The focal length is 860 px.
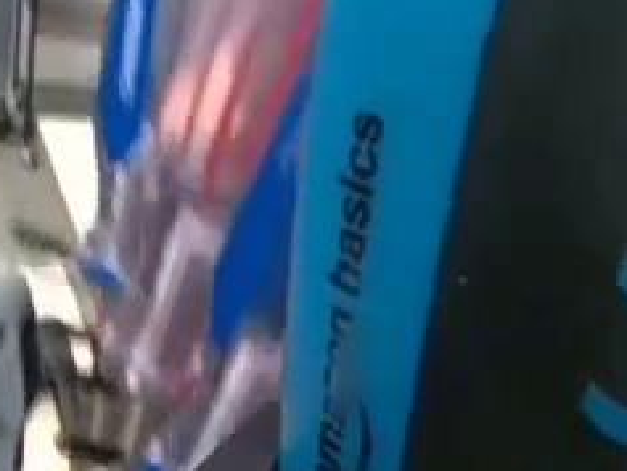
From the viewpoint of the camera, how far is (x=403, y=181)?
0.064m

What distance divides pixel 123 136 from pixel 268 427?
0.106 m

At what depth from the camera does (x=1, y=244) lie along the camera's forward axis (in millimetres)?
2248

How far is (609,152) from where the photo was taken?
59mm

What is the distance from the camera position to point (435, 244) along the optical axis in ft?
0.210

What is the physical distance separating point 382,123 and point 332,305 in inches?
0.62

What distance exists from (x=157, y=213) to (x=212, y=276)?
0.021 m

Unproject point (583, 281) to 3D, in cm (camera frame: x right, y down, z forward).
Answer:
(2.0, 0.3, 6.2)

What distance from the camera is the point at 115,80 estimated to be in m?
0.185

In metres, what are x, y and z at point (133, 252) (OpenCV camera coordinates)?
(-0.037, 0.004, 0.182)

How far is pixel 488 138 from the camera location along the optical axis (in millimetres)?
60

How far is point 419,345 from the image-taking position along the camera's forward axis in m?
0.067

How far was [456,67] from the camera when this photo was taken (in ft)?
0.195

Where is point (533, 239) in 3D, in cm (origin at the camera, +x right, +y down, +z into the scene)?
(1.6, 0.0, 6.2)

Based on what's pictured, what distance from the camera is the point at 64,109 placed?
2852mm
